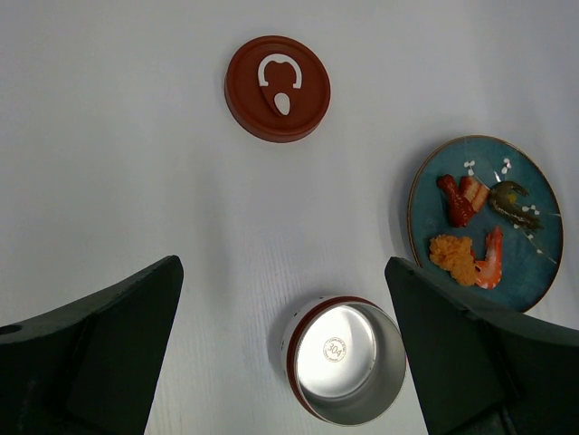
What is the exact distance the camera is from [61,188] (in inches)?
12.73

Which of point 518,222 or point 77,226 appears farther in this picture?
point 518,222

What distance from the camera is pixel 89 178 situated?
33.0cm

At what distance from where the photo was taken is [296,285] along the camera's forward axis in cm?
36.7

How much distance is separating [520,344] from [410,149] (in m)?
0.39

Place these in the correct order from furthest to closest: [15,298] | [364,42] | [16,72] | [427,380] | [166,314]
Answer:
[364,42] > [16,72] > [15,298] > [166,314] > [427,380]

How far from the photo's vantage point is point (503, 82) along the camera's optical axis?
1.545 feet

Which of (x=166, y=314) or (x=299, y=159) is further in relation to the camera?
(x=299, y=159)

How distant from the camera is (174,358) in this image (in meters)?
0.33

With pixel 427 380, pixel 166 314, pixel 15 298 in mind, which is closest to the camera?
pixel 427 380

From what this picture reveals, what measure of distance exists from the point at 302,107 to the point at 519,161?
27.8 centimetres

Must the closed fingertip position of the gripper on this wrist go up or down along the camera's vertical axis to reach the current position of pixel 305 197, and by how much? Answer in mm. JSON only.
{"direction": "up", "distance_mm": 45}

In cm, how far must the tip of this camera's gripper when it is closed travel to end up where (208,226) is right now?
21.9

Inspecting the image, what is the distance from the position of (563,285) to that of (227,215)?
440mm

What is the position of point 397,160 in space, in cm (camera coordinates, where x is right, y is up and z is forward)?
(12.6, 7.1, 41.5)

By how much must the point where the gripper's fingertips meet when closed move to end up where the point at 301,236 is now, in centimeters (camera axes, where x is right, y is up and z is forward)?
(1.3, 0.2, 22.6)

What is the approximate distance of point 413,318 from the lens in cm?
12.1

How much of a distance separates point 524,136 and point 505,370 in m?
0.50

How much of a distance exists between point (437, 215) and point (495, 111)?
0.18 m

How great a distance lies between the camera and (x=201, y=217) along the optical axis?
0.35 metres

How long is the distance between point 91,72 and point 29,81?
0.179 ft

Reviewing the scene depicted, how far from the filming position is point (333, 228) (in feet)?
1.26

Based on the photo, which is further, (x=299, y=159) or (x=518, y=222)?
(x=518, y=222)

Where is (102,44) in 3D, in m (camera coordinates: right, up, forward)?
(-0.188, 0.176, 0.348)

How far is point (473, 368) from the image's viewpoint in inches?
3.26

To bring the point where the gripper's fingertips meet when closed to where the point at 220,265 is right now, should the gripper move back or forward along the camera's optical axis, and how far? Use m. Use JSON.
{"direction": "forward", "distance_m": 0.201}

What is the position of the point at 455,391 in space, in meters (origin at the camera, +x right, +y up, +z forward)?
(0.043, -0.045, 0.091)
